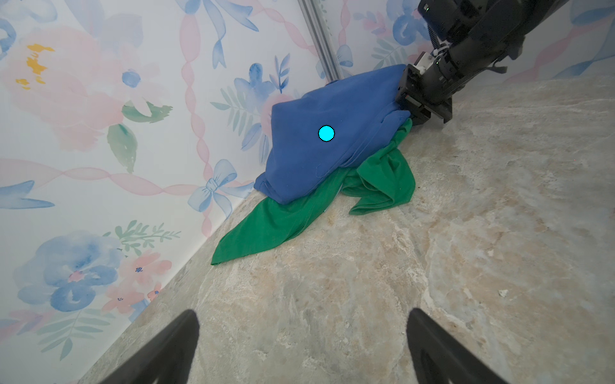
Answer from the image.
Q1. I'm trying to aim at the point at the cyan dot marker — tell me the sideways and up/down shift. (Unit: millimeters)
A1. 46 mm to the right, 8 mm up

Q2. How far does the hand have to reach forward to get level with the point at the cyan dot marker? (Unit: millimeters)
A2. ~334 mm

